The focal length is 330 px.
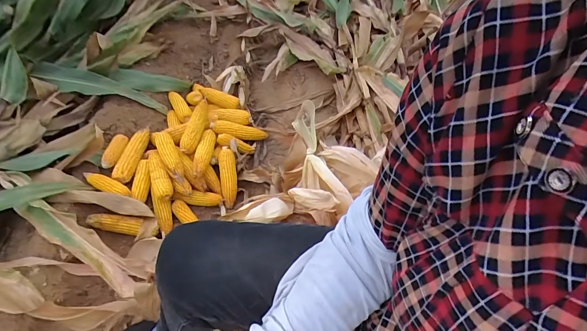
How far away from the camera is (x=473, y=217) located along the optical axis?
0.838ft

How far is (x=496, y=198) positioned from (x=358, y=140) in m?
0.908

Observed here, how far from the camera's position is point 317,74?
149.0cm

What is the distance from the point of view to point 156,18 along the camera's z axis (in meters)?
1.471

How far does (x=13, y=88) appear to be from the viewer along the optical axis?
1041 mm

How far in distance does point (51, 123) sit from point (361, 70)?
1041mm

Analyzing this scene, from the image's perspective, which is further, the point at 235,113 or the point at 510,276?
the point at 235,113

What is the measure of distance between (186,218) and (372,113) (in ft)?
2.232

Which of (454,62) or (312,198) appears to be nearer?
(454,62)

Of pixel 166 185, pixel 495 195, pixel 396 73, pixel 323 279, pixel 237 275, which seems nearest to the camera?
pixel 495 195

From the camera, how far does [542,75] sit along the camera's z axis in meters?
0.203

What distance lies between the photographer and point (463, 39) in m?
0.228

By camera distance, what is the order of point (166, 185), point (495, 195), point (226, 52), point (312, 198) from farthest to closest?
point (226, 52), point (166, 185), point (312, 198), point (495, 195)

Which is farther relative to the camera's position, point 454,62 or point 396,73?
point 396,73

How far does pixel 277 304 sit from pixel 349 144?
0.797m

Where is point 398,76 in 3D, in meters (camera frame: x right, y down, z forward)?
(0.353, -0.298, 1.112)

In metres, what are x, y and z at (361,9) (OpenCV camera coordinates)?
(0.284, -0.655, 1.392)

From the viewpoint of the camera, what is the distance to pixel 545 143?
0.622 ft

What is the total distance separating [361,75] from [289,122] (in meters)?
0.344

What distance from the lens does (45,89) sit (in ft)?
3.585

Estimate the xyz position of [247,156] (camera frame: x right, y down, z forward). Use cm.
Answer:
(-16.6, -3.4, 119.5)

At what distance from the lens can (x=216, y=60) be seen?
148.8 cm

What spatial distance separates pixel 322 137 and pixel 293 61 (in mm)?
445
